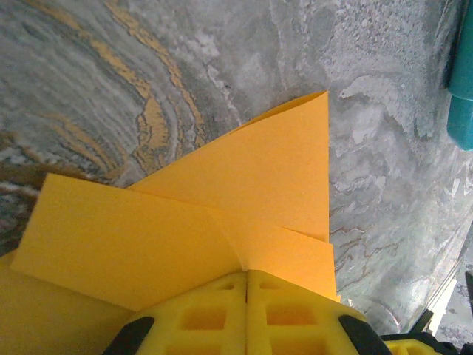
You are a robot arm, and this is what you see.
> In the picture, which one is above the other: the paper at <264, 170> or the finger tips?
In the picture, the paper at <264, 170> is above the finger tips.
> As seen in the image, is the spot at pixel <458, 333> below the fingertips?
Yes.
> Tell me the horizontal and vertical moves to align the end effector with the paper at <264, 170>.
Pointing the fingers straight at the paper at <264, 170> calls for a shift of 0.5 cm to the right and 3.9 cm up.
